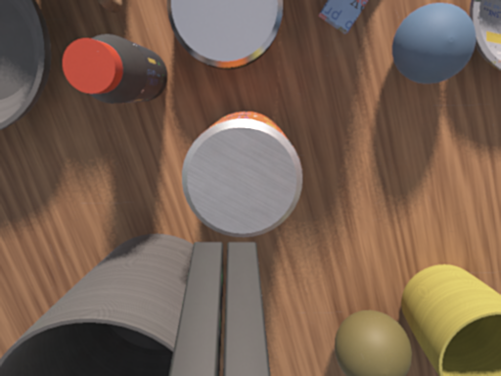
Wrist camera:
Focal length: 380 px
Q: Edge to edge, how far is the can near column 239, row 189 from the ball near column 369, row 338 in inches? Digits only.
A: 5.4
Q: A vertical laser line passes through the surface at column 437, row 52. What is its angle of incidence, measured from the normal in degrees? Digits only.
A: 22
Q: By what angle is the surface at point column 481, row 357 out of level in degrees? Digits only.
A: 88
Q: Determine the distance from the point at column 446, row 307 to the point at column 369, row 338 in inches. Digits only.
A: 2.6
